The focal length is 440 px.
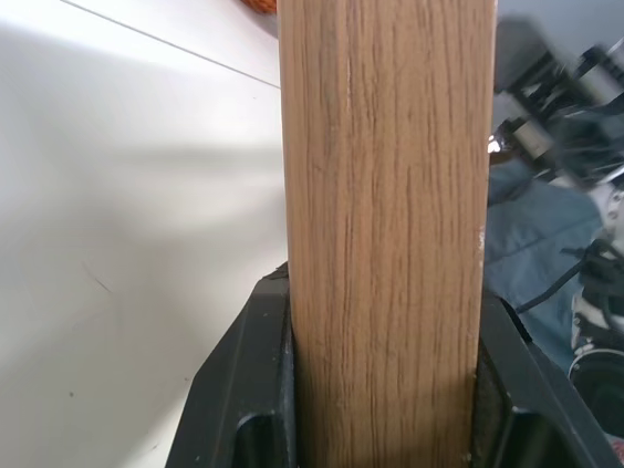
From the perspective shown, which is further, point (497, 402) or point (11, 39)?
point (11, 39)

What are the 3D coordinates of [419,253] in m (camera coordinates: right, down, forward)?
(0.016, 0.003, 0.063)

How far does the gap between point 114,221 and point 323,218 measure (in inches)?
6.38

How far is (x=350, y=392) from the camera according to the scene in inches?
2.54

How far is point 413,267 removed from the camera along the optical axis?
63 mm

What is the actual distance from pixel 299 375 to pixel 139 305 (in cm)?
13.9

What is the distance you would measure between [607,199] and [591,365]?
12.1 centimetres

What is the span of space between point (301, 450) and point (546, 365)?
0.040 metres

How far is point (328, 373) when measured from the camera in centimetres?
6.5

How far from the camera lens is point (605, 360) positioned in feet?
0.954

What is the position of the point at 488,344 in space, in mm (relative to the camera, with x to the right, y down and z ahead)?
(26, 17, 64)

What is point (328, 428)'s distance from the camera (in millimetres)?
66

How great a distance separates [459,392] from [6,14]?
0.259 m

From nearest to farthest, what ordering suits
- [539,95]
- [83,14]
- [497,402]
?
1. [497,402]
2. [539,95]
3. [83,14]

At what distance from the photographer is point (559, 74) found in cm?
18.2

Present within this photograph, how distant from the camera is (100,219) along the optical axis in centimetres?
19.1

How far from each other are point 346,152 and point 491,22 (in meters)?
0.028

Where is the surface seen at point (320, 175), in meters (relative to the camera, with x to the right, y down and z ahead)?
(0.001, -0.008, 0.063)

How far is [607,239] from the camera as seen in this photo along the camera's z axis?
0.274 meters

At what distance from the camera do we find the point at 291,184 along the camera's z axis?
6.8 cm

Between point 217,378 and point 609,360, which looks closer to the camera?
point 217,378

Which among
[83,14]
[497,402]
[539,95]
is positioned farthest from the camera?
[83,14]

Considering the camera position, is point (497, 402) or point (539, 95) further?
point (539, 95)
